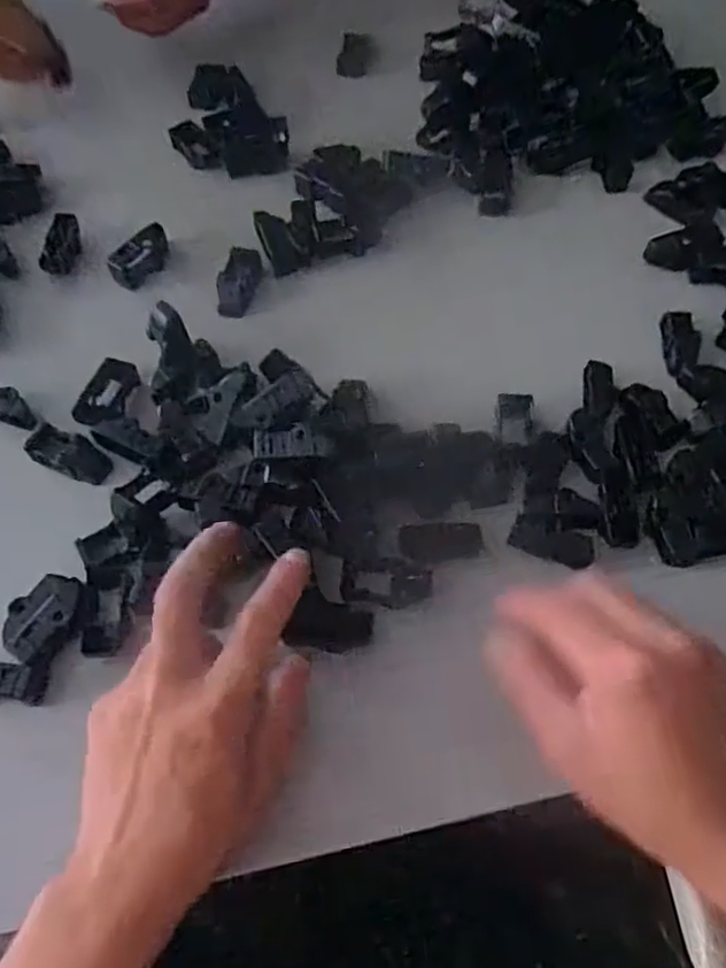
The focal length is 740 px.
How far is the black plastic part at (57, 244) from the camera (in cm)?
53.3
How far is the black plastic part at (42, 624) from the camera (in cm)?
39.2
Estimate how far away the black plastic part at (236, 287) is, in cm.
51.7
